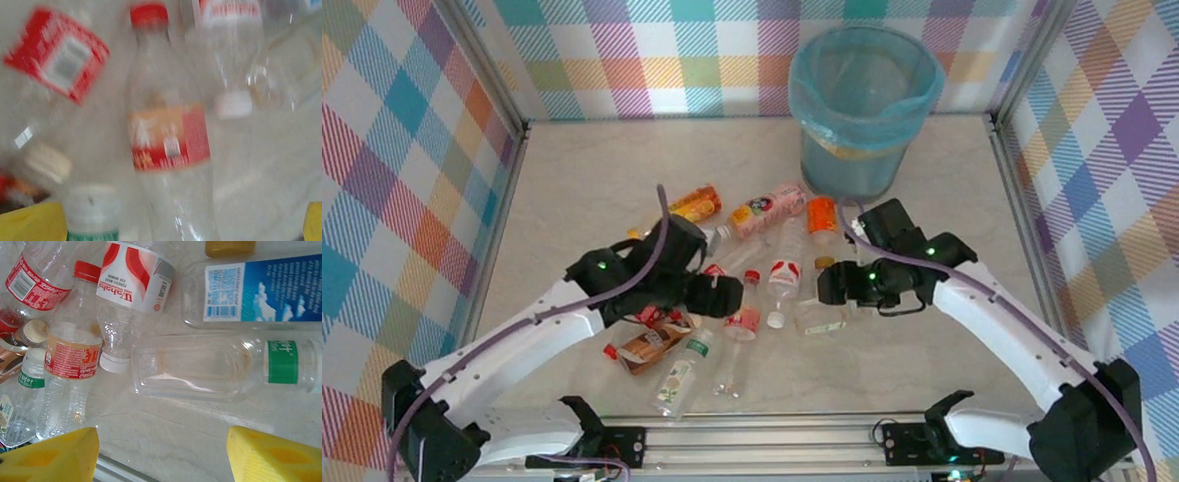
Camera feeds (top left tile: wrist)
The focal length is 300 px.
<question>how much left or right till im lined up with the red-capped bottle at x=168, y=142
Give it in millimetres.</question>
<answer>For the red-capped bottle at x=168, y=142: 10 mm to the left.</answer>
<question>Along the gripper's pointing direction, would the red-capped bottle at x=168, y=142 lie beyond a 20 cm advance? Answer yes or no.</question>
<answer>No.</answer>
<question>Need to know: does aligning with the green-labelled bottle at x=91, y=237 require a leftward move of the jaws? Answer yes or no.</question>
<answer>Yes.</answer>
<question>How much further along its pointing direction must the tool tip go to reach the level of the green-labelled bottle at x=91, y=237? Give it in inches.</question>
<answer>Close to 2.9 in.</answer>
